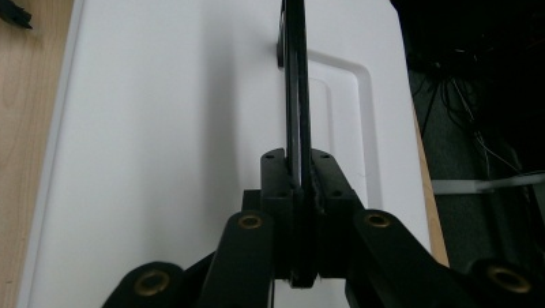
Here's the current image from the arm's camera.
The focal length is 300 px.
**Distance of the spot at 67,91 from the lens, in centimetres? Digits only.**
15.3

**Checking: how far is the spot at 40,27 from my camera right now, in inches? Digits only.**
9.9

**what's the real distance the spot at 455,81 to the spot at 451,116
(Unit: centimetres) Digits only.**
26.2

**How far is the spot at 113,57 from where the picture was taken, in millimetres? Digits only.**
170

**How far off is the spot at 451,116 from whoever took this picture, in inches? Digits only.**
63.6

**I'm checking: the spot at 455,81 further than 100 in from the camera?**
no

